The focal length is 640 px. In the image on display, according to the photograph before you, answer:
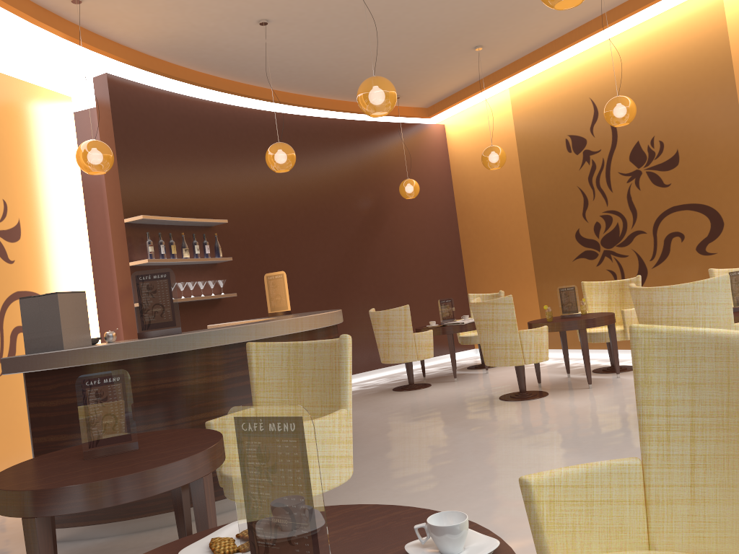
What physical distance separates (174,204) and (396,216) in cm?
369

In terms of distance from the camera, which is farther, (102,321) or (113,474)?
(102,321)

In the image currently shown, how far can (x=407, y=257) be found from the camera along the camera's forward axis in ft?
32.3

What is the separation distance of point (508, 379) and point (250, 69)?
4.73 m

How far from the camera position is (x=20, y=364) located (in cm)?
366

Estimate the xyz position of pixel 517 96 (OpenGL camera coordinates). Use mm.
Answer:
(2092, 2563, -9072)

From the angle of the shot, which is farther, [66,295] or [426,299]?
[426,299]

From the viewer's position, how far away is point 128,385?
104 inches

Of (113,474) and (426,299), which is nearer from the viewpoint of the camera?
(113,474)

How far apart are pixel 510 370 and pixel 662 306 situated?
388 centimetres

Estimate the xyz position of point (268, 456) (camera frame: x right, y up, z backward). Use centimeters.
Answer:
(-18, -32, -113)

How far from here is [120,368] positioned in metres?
3.69

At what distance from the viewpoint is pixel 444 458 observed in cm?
442

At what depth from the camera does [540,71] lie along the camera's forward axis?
861 cm

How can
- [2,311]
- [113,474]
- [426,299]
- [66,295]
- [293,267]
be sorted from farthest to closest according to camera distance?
[426,299], [293,267], [2,311], [66,295], [113,474]

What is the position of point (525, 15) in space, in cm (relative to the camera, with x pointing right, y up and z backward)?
(171, 287, -701)

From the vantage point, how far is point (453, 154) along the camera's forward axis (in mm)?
10366

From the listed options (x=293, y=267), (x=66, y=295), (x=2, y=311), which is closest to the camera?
(x=66, y=295)

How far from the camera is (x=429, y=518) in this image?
1.22m

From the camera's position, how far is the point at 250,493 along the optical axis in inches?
45.5

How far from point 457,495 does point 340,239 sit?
588 centimetres

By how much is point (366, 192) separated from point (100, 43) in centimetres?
432

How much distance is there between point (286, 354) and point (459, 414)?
285cm
